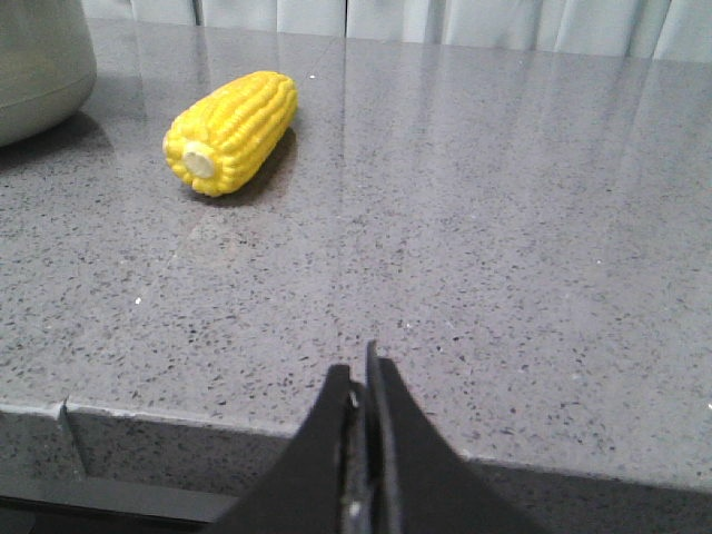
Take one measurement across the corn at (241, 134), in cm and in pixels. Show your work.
Real size ≈ 4.7 cm
Edge pixels: (204, 97), (265, 158)
Size in the image = √((265 - 204)² + (158 - 97)²) = 86 px
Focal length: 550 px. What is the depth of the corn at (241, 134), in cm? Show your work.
Distance from the camera = focal length · real size / size in the image = 550 · 4.7 / 86 = 30.1 cm
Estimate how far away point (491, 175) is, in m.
0.363
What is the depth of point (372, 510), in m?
0.104
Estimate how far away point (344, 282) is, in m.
0.252
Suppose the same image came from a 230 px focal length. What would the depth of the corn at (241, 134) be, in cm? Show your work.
Distance from the camera = focal length · real size / size in the image = 230 · 4.7 / 86 = 12.6 cm
